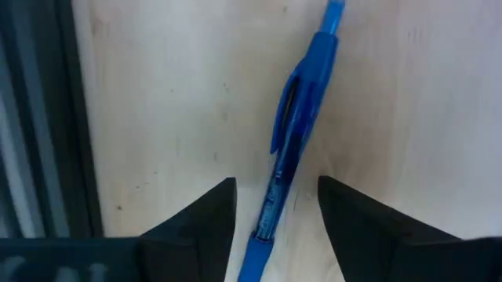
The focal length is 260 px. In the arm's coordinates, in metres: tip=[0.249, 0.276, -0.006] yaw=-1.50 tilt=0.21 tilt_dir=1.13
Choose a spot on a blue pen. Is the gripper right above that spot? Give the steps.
Blue pen: at (292, 153)
Spot straight below the gripper: (277, 187)
Gap right in the image ≈ 0.006 m
Gap up in the image ≈ 0.018 m
Image right, in the arm's axes = (cos(yaw), sin(yaw)) = (cos(-1.50), sin(-1.50)) = (0.071, -0.997)
Image up, in the arm's axes = (-sin(yaw), cos(yaw)) = (0.997, 0.071)
Move = gap right · image right + gap up · image up = 0.006 · (0.071, -0.997) + 0.018 · (0.997, 0.071) = (0.018, -0.005) m
Goal = tip + move = (0.249, 0.276) + (0.018, -0.005) = (0.267, 0.271) m
Distance to move = √(0.018² + (-0.005)²) = 0.019 m
Lined up (within 0.02 m)? 0.019 < 0.02, so yes
